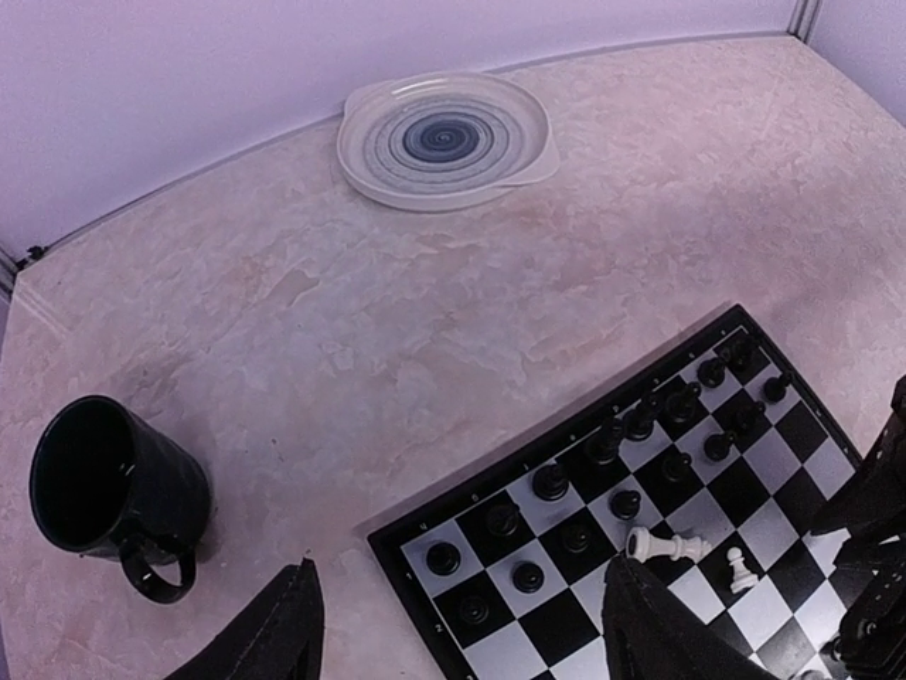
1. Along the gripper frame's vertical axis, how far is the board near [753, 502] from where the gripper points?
Move the gripper 4.0 inches down.
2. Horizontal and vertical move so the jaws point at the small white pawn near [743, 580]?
5.9 inches to the right and 4.6 inches down.
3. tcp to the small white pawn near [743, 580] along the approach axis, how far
I'd say 2.8 inches.
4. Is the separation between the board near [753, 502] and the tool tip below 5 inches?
nope
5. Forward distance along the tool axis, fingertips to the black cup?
About 4.8 inches.
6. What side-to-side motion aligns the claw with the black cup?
About 9.0 inches to the left, I think.
